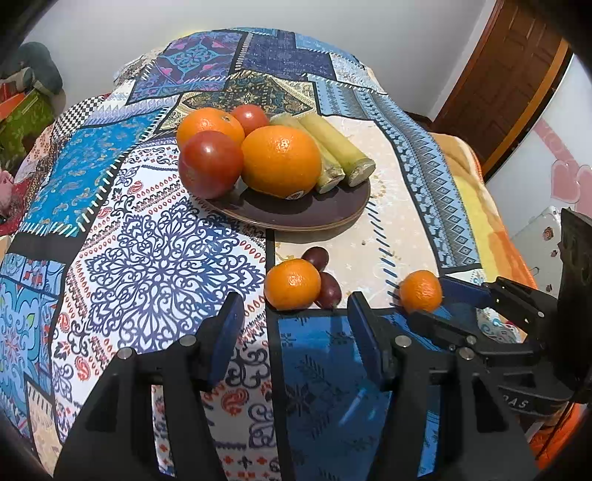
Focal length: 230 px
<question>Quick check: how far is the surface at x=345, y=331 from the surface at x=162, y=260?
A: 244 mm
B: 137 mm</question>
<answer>B</answer>
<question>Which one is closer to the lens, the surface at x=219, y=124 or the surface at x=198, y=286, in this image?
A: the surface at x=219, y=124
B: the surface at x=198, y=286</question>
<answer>B</answer>
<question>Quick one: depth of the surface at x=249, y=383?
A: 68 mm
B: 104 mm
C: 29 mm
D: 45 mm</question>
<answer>B</answer>
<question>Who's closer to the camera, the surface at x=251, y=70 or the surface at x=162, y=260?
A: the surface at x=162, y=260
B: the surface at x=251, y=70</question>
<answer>A</answer>
